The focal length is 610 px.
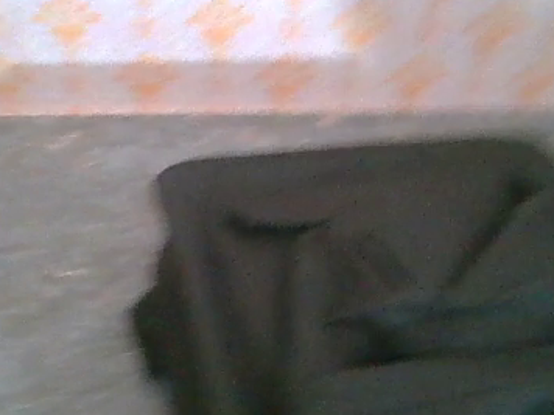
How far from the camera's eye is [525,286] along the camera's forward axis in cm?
34.1

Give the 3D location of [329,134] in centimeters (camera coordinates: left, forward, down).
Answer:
(-5.2, 63.0, -7.5)

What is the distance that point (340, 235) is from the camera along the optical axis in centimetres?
34.2

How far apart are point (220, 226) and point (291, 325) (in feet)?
0.268

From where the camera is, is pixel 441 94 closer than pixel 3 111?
No

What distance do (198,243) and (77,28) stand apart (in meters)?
0.331

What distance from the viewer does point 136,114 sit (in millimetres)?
617

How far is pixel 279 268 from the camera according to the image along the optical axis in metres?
0.327

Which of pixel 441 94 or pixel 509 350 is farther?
pixel 441 94

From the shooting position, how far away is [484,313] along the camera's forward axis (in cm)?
31.8

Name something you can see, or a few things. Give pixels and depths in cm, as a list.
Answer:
- bag [439,348]: 30.0 cm

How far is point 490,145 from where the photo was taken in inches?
18.24

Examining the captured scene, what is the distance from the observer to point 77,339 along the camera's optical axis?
412mm

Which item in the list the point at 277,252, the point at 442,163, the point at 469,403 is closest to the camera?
the point at 469,403

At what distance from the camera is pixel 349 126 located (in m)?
0.644

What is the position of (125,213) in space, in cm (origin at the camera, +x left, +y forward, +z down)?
(12.8, 50.8, 0.5)

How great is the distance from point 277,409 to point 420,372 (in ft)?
0.217

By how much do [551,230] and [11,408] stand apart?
0.356 meters
